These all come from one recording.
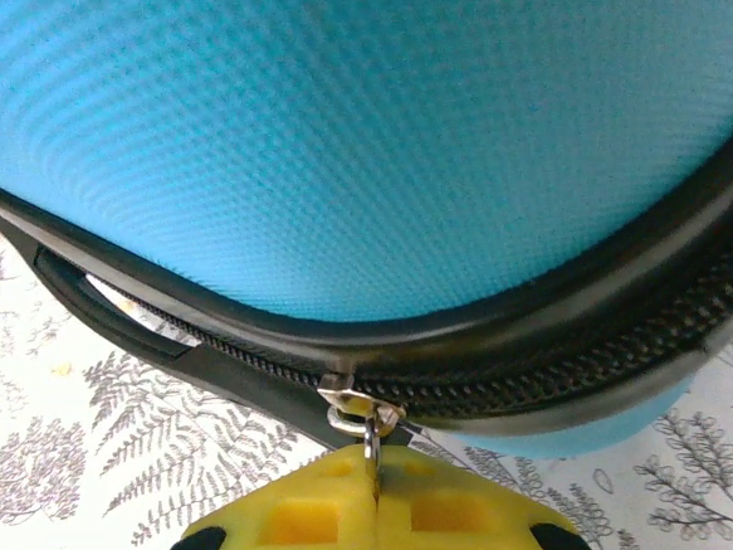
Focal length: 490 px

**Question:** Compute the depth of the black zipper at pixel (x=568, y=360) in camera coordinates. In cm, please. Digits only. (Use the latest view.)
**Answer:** 7.2

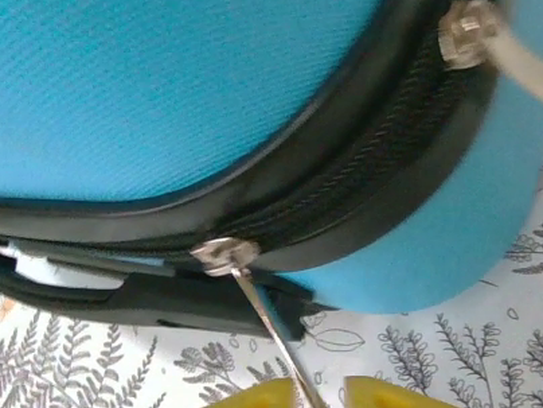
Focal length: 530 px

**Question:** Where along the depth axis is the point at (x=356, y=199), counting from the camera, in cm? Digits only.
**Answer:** 9.1

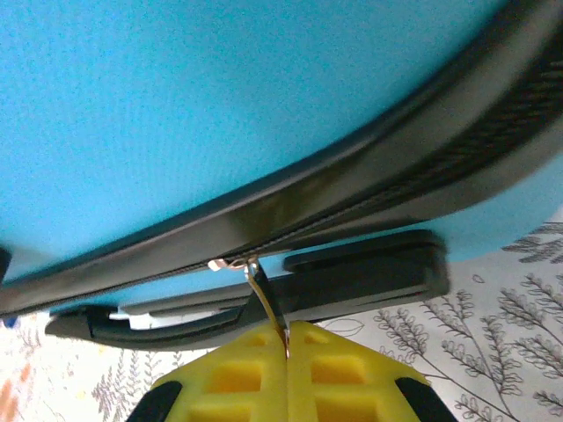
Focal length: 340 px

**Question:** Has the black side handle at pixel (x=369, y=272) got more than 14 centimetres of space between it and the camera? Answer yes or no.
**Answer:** no

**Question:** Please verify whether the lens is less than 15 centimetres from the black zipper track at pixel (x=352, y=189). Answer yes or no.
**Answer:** yes

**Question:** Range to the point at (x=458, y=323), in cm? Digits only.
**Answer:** 13.4

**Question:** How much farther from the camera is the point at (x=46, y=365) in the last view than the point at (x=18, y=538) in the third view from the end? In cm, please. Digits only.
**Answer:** 13.7

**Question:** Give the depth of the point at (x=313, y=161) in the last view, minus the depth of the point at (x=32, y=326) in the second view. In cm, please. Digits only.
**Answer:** -25.2

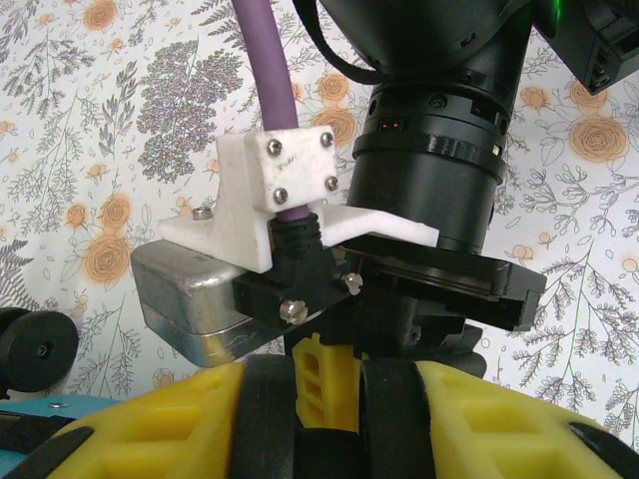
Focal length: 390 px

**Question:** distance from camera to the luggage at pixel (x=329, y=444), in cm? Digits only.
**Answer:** 7.7

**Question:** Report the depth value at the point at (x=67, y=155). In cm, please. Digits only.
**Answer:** 36.8

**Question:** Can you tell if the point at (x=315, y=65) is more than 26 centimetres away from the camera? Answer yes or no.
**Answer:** yes

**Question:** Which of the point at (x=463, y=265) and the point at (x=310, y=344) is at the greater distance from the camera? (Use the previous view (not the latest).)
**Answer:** point at (x=463, y=265)

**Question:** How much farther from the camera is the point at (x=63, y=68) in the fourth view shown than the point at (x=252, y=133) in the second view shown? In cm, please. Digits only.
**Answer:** 31.9

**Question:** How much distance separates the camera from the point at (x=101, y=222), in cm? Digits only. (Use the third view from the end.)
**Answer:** 9.9

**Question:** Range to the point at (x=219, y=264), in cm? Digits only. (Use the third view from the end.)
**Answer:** 9.8

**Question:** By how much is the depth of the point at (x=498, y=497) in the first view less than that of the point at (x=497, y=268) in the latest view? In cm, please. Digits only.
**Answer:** 3.7

